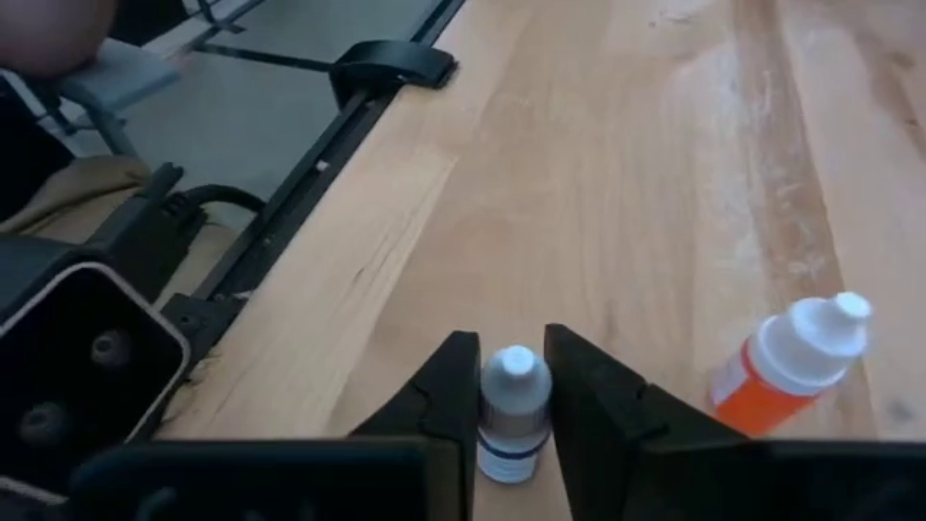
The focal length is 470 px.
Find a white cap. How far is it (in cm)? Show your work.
Position in the image: (805, 352)
Edge pixels: (770, 383), (857, 296)
Span in pixels = √((857 - 770)² + (383 - 296)²) = 123 px
Real span ≈ 2.5 cm
Distance from the camera = focal length · real span / span in pixels = 470 · 2.5 / 123 = 9.6 cm
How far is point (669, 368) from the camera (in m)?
0.134
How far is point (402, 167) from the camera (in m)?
0.192
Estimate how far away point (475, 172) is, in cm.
18.9
